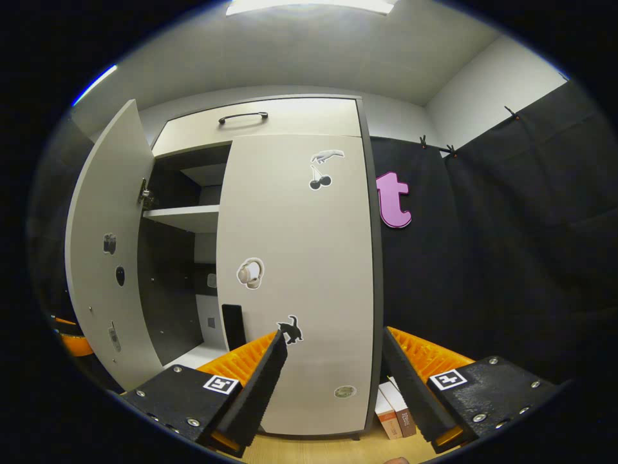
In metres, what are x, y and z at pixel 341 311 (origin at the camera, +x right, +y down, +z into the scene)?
(0.050, 0.145, 0.303)

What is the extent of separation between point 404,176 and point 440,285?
0.574m

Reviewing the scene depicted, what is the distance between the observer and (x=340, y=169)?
34.9 centimetres

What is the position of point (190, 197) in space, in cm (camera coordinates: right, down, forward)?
(-38.3, -12.6, 57.3)

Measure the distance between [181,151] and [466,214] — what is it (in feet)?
3.665

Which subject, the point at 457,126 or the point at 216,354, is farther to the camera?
the point at 457,126

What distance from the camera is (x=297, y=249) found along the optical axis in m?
0.323

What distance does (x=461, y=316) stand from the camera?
67.6 cm

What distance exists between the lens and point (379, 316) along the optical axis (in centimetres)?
29.9

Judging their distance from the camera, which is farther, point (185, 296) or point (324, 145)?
point (185, 296)

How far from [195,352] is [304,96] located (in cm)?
87.0

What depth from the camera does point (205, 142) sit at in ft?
1.247

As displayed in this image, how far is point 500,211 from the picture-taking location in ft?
1.863

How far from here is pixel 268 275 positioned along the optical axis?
31.5 centimetres

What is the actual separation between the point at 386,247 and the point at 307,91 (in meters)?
1.748

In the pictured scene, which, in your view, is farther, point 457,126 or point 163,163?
point 457,126

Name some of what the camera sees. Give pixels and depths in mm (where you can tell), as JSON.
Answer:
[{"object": "wooden floor", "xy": [316, 451]}, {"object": "shelf", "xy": [184, 218], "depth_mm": 412}, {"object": "shoe cabinet", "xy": [277, 119], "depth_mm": 389}]

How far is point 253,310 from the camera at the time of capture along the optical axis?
0.304 meters
